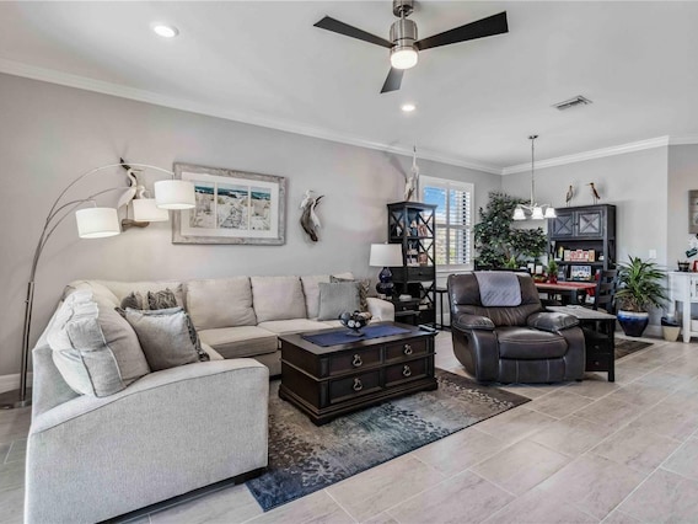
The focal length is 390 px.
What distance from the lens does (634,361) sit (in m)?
4.19

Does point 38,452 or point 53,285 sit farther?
point 53,285

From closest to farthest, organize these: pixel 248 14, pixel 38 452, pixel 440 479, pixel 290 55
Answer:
pixel 38 452, pixel 440 479, pixel 248 14, pixel 290 55

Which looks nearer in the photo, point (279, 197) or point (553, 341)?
point (553, 341)

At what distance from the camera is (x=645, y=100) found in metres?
3.96

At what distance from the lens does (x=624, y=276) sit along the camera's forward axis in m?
5.37

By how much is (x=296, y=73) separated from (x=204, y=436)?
292 centimetres

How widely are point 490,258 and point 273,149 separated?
164 inches

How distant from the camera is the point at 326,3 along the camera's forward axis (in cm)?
245

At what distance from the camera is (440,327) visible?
596cm

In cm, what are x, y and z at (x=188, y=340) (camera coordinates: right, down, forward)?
(-86, 42, 211)

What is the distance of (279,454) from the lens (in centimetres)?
230

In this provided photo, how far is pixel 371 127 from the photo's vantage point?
4876 millimetres

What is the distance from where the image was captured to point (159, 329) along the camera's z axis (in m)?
2.07

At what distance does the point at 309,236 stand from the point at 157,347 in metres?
3.02

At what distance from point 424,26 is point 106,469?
3.13 m

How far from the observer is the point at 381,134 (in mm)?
5168

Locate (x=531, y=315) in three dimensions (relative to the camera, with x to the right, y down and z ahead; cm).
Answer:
(186, 55, 396)

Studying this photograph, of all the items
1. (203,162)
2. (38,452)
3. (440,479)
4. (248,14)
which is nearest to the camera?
(38,452)

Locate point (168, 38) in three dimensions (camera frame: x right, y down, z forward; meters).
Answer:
(-1.32, -1.64, 2.87)

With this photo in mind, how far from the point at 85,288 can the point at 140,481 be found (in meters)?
1.84

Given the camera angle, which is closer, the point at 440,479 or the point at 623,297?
the point at 440,479

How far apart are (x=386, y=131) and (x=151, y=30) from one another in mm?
2930
